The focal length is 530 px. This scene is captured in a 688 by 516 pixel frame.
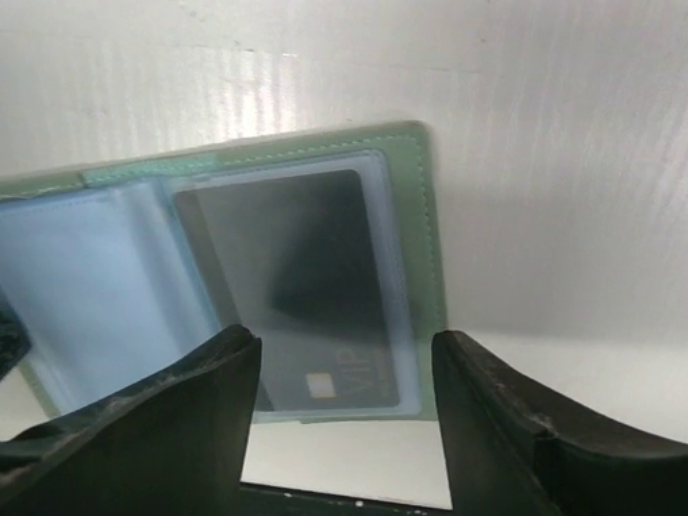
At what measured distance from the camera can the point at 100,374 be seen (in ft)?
0.624

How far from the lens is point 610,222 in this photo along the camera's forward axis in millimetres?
149

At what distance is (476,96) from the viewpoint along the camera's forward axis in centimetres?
13.8

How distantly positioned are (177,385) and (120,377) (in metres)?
0.108

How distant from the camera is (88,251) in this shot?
0.167 metres

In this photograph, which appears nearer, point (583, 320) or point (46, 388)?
point (583, 320)

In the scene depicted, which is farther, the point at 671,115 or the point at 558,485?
the point at 671,115

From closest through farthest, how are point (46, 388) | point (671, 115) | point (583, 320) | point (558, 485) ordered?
point (558, 485) < point (671, 115) < point (583, 320) < point (46, 388)

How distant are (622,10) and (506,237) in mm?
63

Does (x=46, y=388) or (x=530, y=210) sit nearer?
(x=530, y=210)

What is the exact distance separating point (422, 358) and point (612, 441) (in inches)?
4.22

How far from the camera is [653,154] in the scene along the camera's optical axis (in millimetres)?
139

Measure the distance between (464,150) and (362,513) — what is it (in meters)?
0.159

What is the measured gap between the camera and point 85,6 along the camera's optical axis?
5.46 inches

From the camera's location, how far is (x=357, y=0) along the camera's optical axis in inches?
5.15

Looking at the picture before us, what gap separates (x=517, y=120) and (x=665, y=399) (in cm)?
11.1

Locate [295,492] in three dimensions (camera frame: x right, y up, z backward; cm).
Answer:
(-2.1, -9.9, -22.1)

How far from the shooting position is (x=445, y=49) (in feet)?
0.439

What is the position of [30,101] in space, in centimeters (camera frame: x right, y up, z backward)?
(-8.9, 4.4, -15.2)

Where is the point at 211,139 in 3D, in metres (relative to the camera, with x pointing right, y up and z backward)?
(-0.037, 0.033, -0.152)

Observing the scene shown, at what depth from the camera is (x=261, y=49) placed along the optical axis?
139 mm

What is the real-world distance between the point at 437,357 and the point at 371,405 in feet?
0.155

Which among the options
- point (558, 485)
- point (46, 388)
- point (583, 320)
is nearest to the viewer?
point (558, 485)
